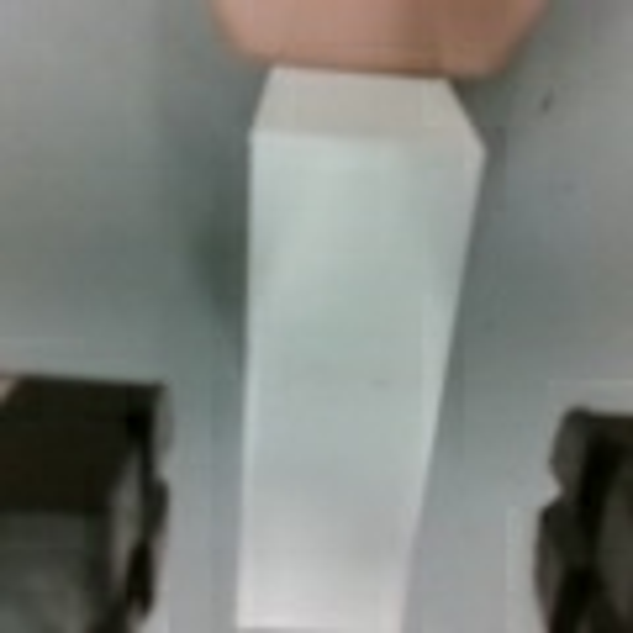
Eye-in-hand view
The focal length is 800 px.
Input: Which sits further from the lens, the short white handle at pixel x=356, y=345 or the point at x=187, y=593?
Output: The point at x=187, y=593 is the farther one.
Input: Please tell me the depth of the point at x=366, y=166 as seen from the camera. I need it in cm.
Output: Somewhere near 6.5 cm.
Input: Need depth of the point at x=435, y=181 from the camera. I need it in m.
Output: Looks like 0.065 m.
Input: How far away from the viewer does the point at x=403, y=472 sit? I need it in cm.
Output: The camera is 8.0 cm from the point at x=403, y=472.
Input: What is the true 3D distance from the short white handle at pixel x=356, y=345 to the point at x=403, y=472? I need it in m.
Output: About 0.015 m, straight-line.
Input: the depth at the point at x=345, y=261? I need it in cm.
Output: It's roughly 6.9 cm from the lens.
